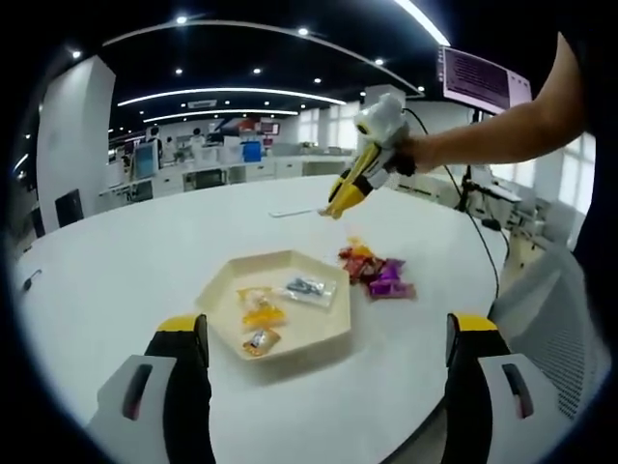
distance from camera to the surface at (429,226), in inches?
23.8 in

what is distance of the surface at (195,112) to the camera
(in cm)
478.7 cm

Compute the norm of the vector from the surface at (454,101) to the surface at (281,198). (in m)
0.935 m

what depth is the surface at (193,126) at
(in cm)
517.2 cm

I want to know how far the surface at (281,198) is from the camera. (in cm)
80.2 cm

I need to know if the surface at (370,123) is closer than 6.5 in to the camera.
nope

